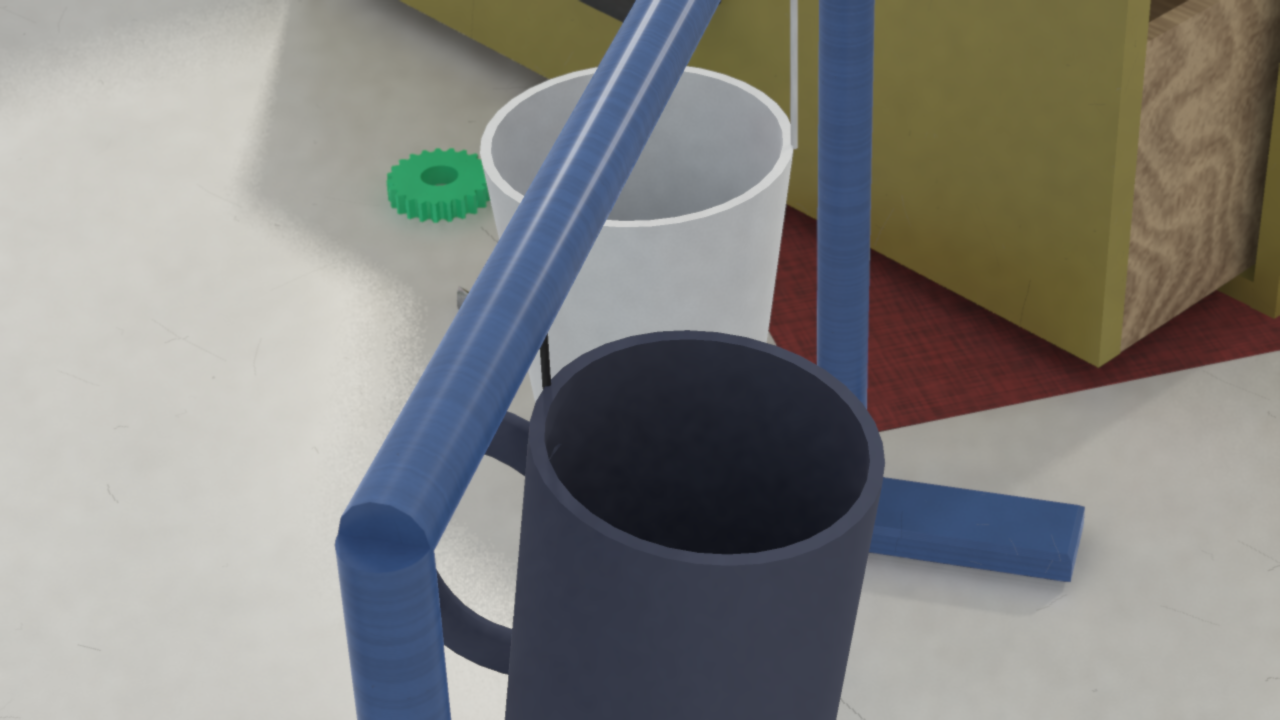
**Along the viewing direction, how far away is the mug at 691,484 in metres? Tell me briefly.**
I'd estimate 0.580 m.

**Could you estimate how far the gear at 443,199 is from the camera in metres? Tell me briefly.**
The camera is 1.078 m from the gear at 443,199.

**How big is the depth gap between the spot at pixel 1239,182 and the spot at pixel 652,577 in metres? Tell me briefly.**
I'd say 0.477 m.

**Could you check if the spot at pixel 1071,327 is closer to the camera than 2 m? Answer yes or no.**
yes

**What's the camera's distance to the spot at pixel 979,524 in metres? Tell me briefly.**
It's about 0.899 m away.

